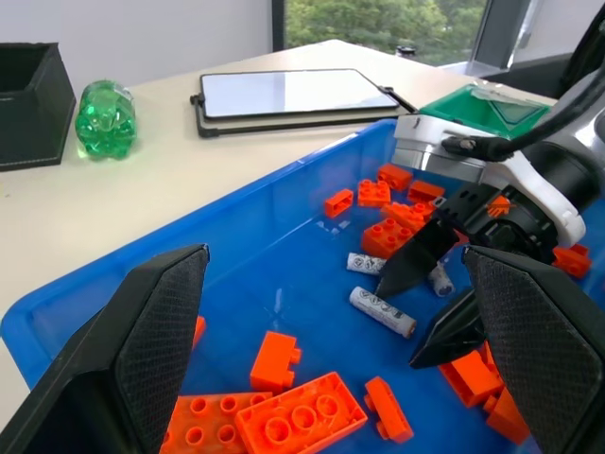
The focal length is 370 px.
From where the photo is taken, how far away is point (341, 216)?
33.6 centimetres

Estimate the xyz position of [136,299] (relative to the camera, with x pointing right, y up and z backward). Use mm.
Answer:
(-30, -13, -68)

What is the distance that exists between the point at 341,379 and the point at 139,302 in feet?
0.526

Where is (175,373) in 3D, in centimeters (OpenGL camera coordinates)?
(-2.6, -3.0, -7.7)

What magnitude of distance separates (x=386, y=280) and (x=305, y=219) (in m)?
0.097

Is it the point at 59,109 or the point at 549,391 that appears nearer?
the point at 549,391

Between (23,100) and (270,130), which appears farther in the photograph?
(270,130)

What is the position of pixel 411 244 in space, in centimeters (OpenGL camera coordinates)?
(8.1, -1.1, -26.9)

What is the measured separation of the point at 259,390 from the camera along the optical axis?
0.206 metres

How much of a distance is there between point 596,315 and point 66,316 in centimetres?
22.3

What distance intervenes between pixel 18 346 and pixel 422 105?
22.41 inches

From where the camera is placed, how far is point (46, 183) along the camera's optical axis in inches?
14.68

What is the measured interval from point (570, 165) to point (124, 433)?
233 millimetres

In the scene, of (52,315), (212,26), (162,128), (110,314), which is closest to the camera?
(110,314)

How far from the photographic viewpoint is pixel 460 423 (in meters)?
0.198

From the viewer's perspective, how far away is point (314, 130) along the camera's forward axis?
48.2 centimetres

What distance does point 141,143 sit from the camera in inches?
17.51

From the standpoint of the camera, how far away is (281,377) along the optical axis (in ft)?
0.664

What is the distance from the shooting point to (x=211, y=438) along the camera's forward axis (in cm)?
18.0

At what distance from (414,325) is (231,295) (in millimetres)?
125

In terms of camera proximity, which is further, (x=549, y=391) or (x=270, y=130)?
(x=270, y=130)

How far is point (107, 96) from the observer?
0.415m

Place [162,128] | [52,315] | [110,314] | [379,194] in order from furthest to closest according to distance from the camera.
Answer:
[162,128]
[379,194]
[52,315]
[110,314]
